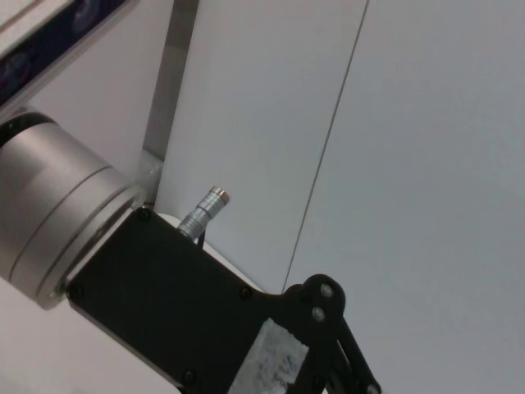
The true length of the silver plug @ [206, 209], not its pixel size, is 0.9in.
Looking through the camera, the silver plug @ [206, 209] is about 7.1in away.
